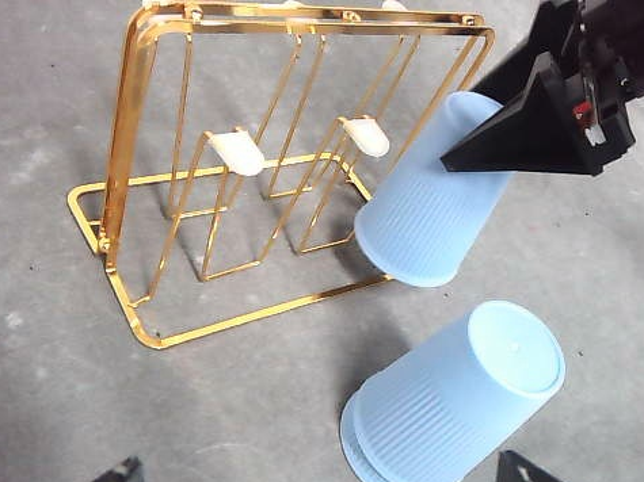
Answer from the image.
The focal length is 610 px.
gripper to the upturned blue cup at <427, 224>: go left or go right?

Right

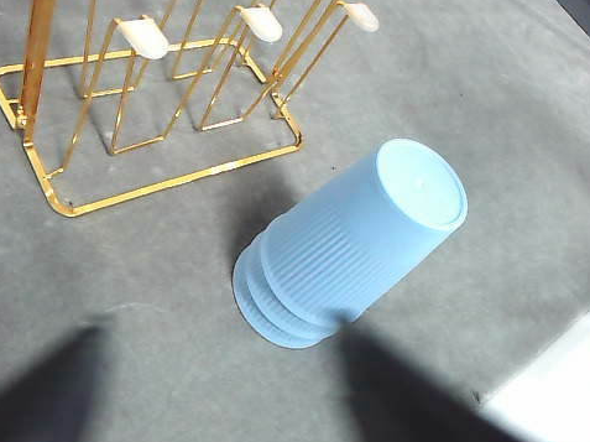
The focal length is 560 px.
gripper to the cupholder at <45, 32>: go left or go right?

Left

